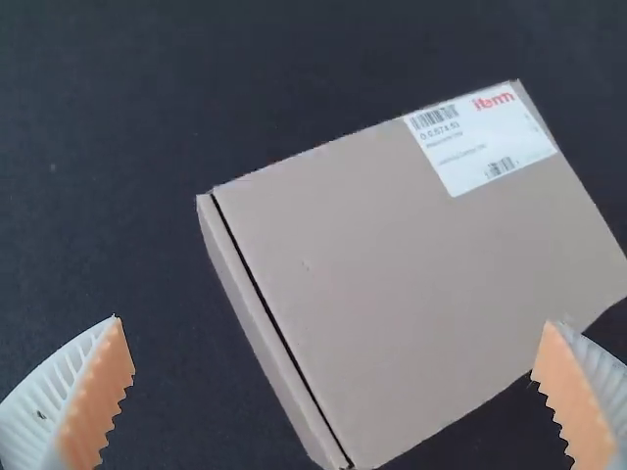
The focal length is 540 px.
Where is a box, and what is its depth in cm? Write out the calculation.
Position in the image: (411, 284)
Edge pixels: (349, 135), (490, 399)
Span in the image = sqrt((490 - 349)^2 + (399 - 135)^2) = 299 px
Real span ≈ 12.9 cm
Distance = focal length * real span / span in the image = 540 * 12.9 / 299 = 23.3 cm
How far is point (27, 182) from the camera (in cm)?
29.1
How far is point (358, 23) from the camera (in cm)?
37.0
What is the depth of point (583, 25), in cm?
43.2
